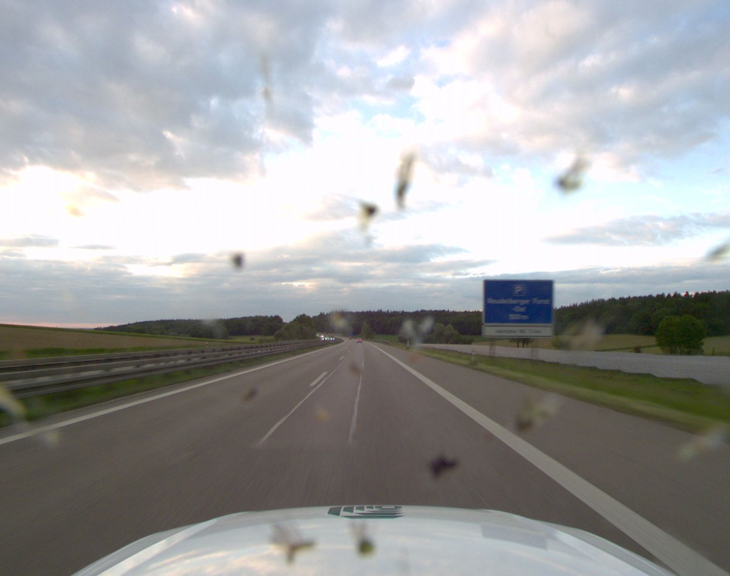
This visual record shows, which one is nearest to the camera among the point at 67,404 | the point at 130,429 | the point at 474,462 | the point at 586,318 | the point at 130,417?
the point at 474,462

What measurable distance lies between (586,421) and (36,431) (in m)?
9.42

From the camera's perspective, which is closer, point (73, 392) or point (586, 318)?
point (73, 392)

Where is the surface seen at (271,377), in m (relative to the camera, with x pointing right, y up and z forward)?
(-3.68, -3.52, 17.53)

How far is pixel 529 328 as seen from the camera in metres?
25.5

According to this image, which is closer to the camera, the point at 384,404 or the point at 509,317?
the point at 384,404

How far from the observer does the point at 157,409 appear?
31.9ft

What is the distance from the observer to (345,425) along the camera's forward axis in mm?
7606

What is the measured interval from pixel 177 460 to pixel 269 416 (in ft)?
10.3

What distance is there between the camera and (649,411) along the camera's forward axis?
8.41 meters

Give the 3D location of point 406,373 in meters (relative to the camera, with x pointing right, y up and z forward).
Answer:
(1.73, -3.53, 18.40)

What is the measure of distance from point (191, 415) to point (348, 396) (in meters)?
4.00

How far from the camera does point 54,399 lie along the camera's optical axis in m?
10.2

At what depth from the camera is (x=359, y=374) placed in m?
18.5

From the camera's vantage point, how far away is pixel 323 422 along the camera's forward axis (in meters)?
7.89

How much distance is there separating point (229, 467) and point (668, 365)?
93161 mm

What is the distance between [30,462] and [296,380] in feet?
36.1

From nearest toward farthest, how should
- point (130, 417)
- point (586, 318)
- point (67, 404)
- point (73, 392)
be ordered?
point (130, 417) < point (67, 404) < point (73, 392) < point (586, 318)

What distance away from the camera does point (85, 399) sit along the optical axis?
10729mm

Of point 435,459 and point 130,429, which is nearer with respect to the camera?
point 435,459

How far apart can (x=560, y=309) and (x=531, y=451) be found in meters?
21.6

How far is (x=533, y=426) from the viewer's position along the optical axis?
7.31 meters

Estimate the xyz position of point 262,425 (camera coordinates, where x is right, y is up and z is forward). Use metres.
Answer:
(-1.79, -2.38, 7.64)
